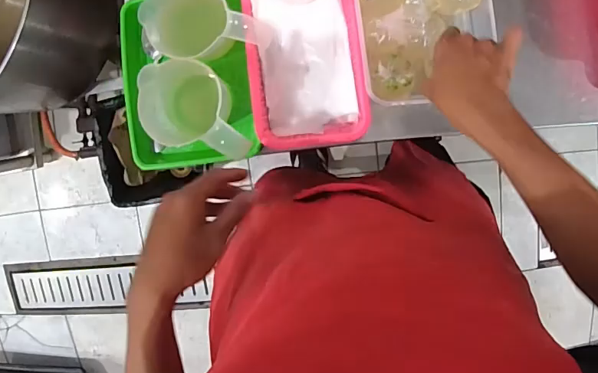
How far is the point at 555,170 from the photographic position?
1.241 ft

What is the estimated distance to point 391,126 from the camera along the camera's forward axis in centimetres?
72.6

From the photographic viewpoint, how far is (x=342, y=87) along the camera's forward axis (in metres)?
0.593

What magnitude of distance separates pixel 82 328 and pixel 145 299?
1586mm

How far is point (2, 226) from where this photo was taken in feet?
5.346

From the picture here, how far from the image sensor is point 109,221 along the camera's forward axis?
5.082ft

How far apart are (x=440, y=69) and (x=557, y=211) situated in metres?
0.180

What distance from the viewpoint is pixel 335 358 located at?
0.817 ft

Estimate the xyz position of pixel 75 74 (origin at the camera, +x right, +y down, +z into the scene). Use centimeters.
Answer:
(-48.0, -24.1, 90.8)

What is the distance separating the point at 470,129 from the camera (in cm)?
41.7

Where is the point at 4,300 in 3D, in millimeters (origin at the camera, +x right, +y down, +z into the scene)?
(-1270, 473, 1685)

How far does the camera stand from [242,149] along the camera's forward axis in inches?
21.57

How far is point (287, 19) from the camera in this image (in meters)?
0.578

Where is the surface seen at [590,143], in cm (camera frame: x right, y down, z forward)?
(105.7, -16.7, 147.9)
